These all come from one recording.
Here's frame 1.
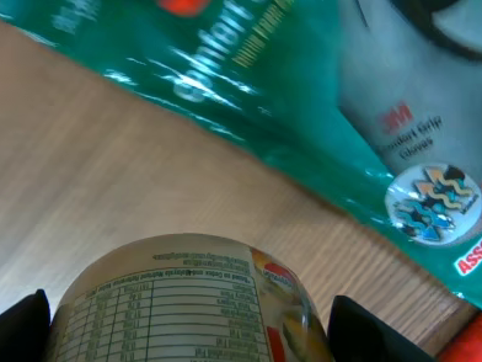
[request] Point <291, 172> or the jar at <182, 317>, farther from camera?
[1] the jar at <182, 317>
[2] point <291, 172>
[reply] 2
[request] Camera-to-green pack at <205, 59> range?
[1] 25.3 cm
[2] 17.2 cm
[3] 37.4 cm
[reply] 2
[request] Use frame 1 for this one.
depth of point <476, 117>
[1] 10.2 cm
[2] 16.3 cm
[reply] 2
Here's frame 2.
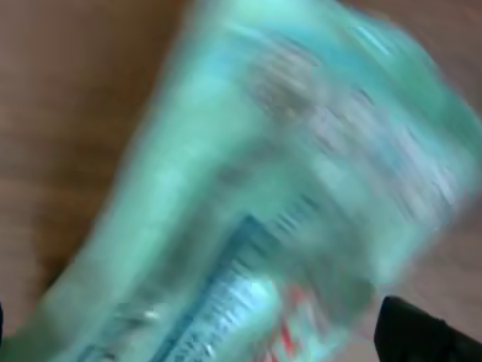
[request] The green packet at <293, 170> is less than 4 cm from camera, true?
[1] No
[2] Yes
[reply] 1
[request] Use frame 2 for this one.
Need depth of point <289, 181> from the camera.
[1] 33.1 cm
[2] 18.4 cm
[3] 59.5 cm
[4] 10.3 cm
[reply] 4
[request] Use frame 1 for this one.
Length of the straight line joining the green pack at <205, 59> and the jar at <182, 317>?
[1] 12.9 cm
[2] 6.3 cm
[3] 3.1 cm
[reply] 1
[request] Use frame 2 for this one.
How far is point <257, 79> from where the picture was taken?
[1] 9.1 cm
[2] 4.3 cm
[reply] 1
